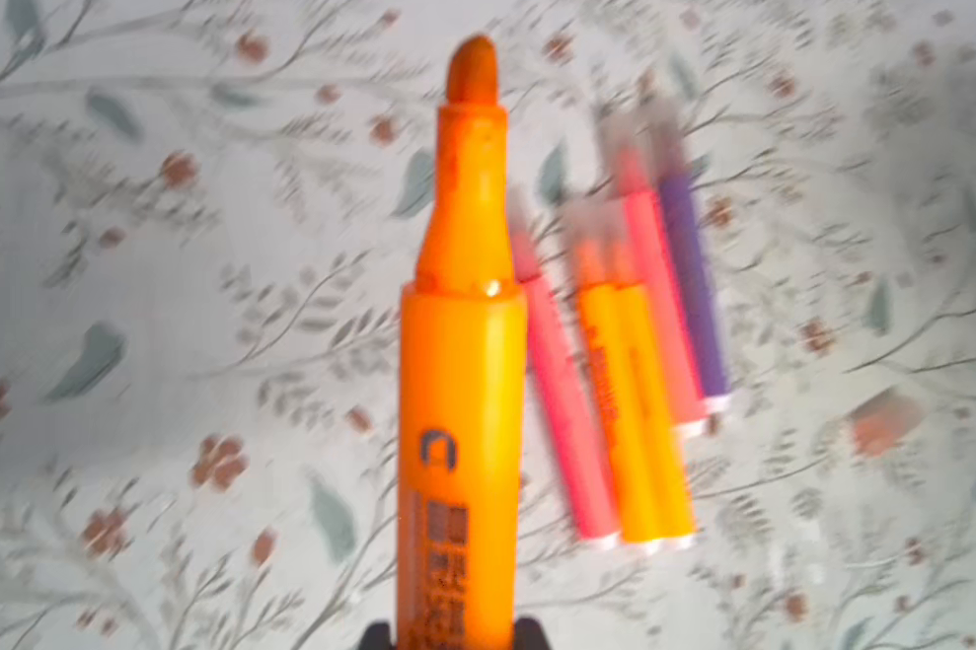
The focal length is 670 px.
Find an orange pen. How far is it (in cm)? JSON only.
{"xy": [463, 354], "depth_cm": 7.4}
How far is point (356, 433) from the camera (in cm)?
23.3
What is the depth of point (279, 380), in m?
0.227
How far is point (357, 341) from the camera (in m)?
0.240
